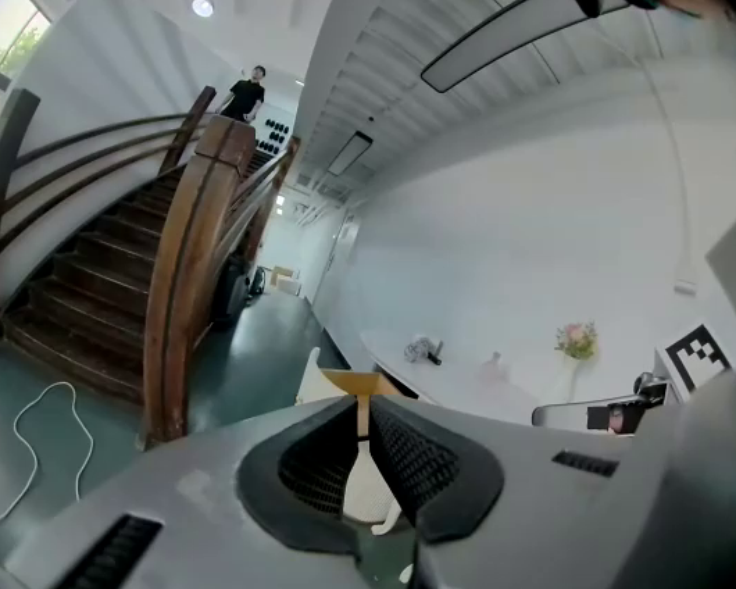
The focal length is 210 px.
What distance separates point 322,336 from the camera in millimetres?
2725

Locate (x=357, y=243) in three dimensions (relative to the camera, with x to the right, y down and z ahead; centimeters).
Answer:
(-13.4, -66.8, 270.6)

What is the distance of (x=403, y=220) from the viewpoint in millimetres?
1898

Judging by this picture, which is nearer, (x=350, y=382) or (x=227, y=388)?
(x=350, y=382)

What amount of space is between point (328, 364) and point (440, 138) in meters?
2.485

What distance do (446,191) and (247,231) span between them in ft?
7.014

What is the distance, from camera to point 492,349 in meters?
0.878

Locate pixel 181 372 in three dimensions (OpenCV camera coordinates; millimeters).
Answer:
(-655, 280, 561)

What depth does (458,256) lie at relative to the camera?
1.213 m

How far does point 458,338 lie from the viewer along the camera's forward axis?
1.059 m

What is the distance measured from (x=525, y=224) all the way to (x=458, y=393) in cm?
88.6

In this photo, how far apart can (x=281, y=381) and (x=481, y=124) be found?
250.9 cm

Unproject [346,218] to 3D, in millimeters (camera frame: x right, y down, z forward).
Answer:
(-370, -1326, 3528)

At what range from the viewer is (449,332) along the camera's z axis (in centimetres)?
112.5

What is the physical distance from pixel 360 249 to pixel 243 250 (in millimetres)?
1418

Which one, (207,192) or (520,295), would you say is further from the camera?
(520,295)

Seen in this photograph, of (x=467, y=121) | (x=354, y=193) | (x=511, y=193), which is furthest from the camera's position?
(x=354, y=193)

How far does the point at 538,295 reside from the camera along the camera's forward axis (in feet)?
2.489

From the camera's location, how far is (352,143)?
189.8 cm

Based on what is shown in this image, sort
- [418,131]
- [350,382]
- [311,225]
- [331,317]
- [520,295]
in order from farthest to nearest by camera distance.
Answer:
[311,225] > [331,317] > [418,131] > [520,295] > [350,382]

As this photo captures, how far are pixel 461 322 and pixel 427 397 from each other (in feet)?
2.371

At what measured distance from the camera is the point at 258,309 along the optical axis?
111.20 inches

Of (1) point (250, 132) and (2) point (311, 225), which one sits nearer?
(1) point (250, 132)
